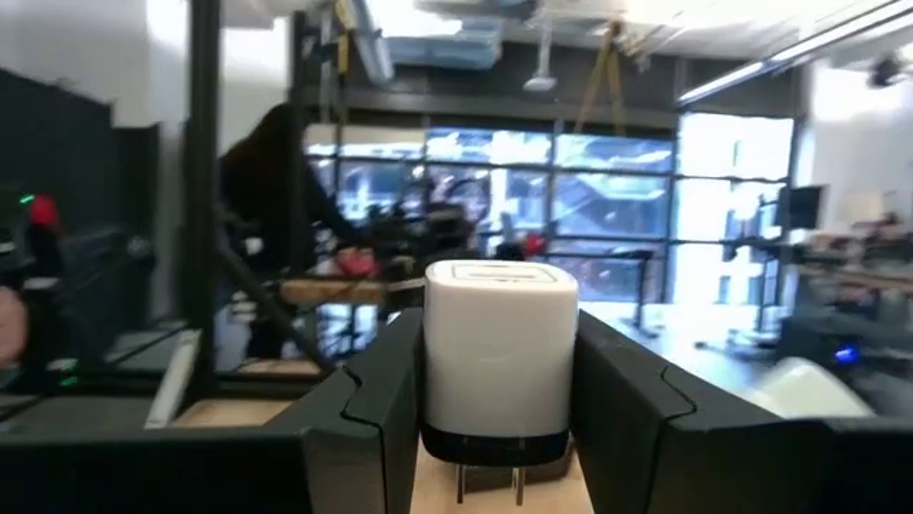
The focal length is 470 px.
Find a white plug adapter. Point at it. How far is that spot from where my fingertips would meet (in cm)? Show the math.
Where the fingertips would meet: pixel (499, 331), depth ≈ 10.9 cm
White plug adapter: pixel (500, 359), depth ≈ 9.0 cm
Forward = object depth − fingertip depth = 9.0 − 10.9 = -1.9 cm
Right of the fingertips ≈ -0.2 cm
Down from the fingertips ≈ 0.2 cm
Total distance = √(forward² + right² + down²) = √((-1.9)² + (-0.2)² + 0.2²) = 1.9 cm
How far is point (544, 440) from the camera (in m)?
0.090
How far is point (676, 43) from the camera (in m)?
4.153
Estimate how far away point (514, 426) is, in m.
0.090
